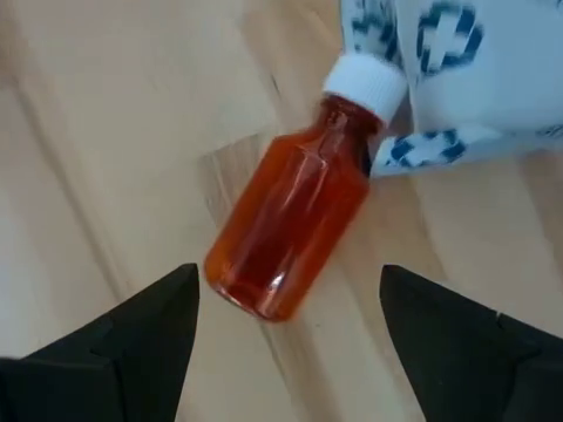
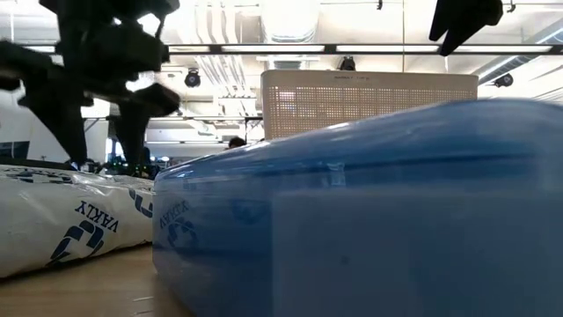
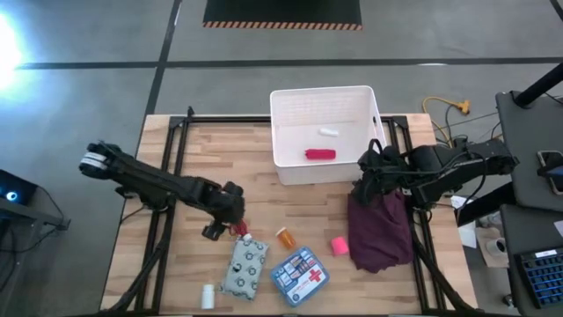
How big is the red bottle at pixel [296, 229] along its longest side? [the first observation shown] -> 103 millimeters.
